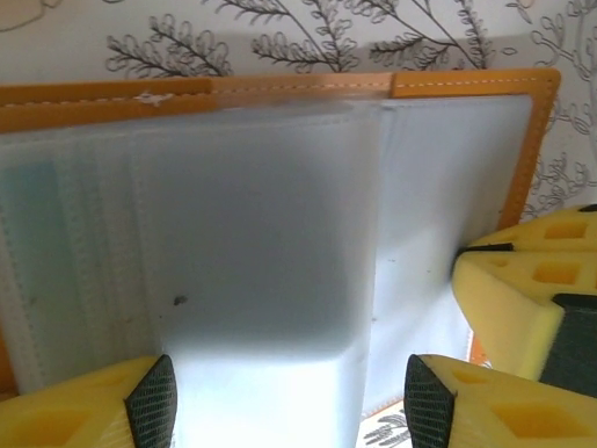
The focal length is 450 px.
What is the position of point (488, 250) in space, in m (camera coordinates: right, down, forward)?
(0.056, 0.008, 0.134)

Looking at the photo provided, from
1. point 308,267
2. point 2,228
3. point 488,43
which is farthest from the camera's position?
point 488,43

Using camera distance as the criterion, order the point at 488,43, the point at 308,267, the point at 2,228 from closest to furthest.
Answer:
the point at 2,228 → the point at 308,267 → the point at 488,43

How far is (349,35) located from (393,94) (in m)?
0.018

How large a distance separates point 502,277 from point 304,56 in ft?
0.245

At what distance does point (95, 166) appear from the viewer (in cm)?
7.7

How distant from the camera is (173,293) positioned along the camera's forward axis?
9.0 cm

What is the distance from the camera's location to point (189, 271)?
0.294 feet

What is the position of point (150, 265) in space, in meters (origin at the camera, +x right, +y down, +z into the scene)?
(-0.029, 0.008, 0.086)

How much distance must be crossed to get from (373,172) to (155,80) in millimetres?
52

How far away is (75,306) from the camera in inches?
3.30

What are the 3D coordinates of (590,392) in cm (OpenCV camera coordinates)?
(6.6, 3.8, 10.4)

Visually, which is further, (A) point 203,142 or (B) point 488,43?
(B) point 488,43

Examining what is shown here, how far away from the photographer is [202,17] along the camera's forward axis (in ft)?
0.292

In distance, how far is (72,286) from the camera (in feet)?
0.270

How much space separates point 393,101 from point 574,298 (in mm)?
60

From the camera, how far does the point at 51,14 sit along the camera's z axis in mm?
77

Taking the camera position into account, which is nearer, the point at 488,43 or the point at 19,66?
the point at 19,66

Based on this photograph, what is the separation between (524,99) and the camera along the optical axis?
132 millimetres

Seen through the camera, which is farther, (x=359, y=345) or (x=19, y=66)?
(x=359, y=345)

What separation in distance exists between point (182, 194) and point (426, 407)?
59 millimetres

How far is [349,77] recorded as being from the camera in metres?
0.102

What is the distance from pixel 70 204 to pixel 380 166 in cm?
6.9
